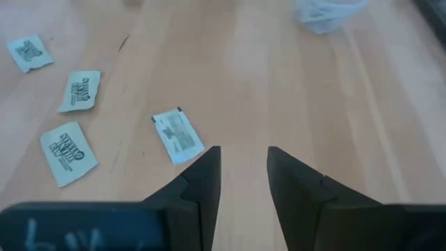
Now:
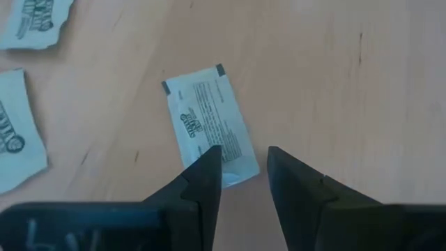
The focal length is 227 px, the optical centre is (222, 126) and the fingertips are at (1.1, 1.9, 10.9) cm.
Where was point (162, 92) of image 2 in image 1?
[151, 122]
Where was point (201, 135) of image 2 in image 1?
[174, 138]
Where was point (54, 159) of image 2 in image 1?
[100, 160]
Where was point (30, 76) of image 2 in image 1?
[80, 123]
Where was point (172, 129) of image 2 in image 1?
[159, 137]
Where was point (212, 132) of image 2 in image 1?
[180, 136]
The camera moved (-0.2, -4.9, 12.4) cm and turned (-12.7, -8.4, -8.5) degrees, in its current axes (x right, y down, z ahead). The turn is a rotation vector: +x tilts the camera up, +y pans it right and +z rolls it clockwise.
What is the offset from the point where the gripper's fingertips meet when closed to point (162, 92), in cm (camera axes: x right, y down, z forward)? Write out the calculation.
Same point in image 1: (151, 122)
Lens distortion: small
Without the rotation = (151, 122) rotated by (12.7, 8.4, 8.5) degrees = (190, 64)
Parallax in x = 190 - 162 = 28 px
Pixels from centre = 190 - 222 = -32 px
Depth = (focal length * move right - pixels from centre * move ahead) / parallax = (227 * (-0.2) - (-32) * 12.4) / 28 = (-45.4 - (-396.8)) / 28 = 351.4 / 28 = 12.5 cm
Right of the camera = (x - centre x) * depth / focal length = (162 - 222) * 12.5 / 227 = -3.3 cm
Down from the camera = (y - centre y) * depth / focal length = (92 - 126) * 12.5 / 227 = -1.9 cm
From the fingertips = (right, down, depth) - fingertips = (-3.3, -1.9, 12.5) - (1.1, 1.9, 10.9) = (-4.4, -3.8, 1.6) cm
If I closed now, would that point be between the fingertips? no
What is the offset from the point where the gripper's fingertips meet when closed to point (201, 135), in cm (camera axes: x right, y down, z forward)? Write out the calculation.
Same point in image 1: (174, 138)
Lens distortion: small
Without the rotation = (174, 138) rotated by (12.7, 8.4, 8.5) degrees = (210, 83)
Parallax in y = 83 - 135 = -52 px
Pixels from centre = 83 - 126 = -43 px
Depth = (focal length * move down - pixels from centre * move ahead) / parallax = (227 * (-4.9) - (-43) * 12.4) / (-52) = (-1112.3 - (-533.2)) / (-52) = -579.1 / (-52) = 11.1 cm
Right of the camera = (x - centre x) * depth / focal length = (201 - 222) * 11.1 / 227 = -1.0 cm
Down from the camera = (y - centre y) * depth / focal length = (135 - 126) * 11.1 / 227 = 0.4 cm
From the fingertips = (right, down, depth) - fingertips = (-1.0, 0.4, 11.1) - (1.1, 1.9, 10.9) = (-2.1, -1.5, 0.2) cm
If I closed now, would that point be between the fingertips? maybe
